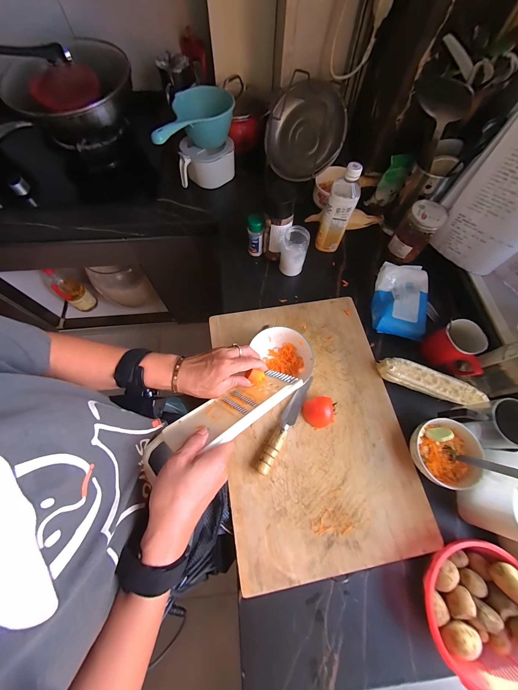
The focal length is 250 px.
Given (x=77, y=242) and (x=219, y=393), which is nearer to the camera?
(x=219, y=393)

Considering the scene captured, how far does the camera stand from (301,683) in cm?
36.0

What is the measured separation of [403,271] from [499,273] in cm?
22.8

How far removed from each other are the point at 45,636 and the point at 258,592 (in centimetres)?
32.7

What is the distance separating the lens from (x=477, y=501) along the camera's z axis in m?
0.403

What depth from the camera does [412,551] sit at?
1.330ft

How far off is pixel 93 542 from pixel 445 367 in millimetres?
643

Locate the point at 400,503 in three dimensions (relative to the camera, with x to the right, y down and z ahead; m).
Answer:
(0.248, 0.277, 0.431)

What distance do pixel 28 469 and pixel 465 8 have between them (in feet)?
2.959

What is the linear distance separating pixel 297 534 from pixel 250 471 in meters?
0.122

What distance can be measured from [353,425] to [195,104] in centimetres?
85.0

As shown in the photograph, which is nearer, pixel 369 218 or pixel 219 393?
pixel 219 393

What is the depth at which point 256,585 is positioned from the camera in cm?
38.4

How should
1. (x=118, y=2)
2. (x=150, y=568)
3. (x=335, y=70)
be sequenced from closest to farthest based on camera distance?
(x=150, y=568) → (x=335, y=70) → (x=118, y=2)

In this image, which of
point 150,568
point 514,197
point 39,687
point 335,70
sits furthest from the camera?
point 335,70

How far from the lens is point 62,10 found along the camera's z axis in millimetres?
730

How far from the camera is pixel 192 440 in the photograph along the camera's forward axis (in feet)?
0.956

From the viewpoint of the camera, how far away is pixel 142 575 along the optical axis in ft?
0.724

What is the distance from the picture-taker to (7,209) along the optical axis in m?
0.692

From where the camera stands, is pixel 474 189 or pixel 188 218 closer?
pixel 474 189

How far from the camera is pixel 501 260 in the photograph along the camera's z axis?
54.1 cm

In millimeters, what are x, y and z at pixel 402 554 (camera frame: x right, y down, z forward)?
(237, 345, 406)

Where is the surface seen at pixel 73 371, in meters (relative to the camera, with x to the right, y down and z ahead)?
(-0.234, 0.033, 0.311)
